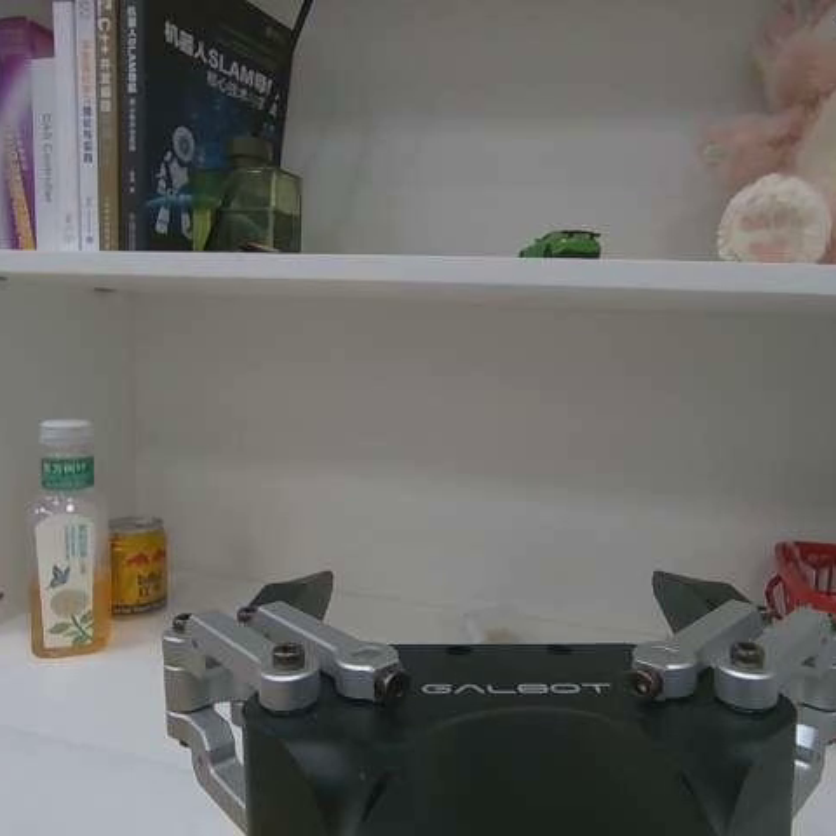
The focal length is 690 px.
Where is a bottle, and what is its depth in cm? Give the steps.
Pixel: (67, 561)
Opposite edges: (72, 420), (72, 655)
Size in pixels = 655 - 420 = 235 px
Real size ≈ 20.5 cm
Depth = focal length · real size / size in pixels = 690 · 20.5 / 235 = 60.2 cm
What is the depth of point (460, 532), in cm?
73.6
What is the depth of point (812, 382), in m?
0.637
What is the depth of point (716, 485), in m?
0.668
